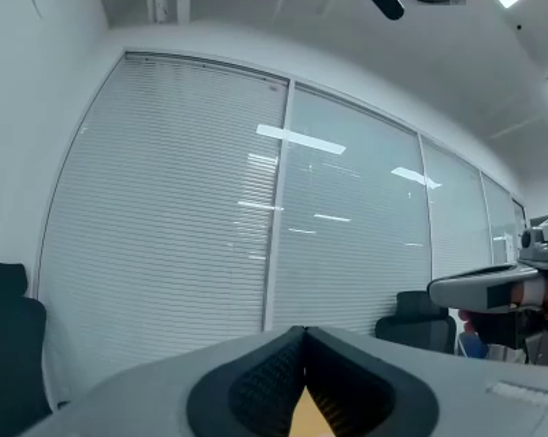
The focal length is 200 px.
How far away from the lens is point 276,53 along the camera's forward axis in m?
1.250

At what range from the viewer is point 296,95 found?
1.205 metres

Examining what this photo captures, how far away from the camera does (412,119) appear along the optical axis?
57.44 inches

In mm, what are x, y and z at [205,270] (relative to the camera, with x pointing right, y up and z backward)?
(-302, -222, -868)

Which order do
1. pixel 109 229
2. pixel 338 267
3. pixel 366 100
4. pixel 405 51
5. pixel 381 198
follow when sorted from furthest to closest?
1. pixel 405 51
2. pixel 366 100
3. pixel 381 198
4. pixel 338 267
5. pixel 109 229

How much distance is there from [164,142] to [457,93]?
3238mm

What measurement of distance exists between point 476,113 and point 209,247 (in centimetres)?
357.5

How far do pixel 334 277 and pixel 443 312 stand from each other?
28.49 inches

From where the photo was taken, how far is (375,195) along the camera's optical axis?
1.169 meters

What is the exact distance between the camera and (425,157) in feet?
4.574

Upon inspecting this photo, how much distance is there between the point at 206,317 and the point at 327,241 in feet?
2.246

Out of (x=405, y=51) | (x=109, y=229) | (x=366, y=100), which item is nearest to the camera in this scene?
(x=109, y=229)

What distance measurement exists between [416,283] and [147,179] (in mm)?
1640

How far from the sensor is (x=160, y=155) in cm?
93.3

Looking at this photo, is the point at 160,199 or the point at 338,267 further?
the point at 338,267

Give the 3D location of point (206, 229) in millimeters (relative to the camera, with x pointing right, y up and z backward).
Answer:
(-302, -47, -909)

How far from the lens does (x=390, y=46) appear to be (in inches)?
63.76

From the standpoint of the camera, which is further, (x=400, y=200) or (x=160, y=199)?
(x=400, y=200)

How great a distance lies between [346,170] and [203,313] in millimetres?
1069

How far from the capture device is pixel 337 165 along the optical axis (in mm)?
1149

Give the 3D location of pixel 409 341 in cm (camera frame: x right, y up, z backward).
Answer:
(73.5, -68.3, -87.3)

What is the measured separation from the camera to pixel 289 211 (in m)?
1.017

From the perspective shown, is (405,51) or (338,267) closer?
(338,267)
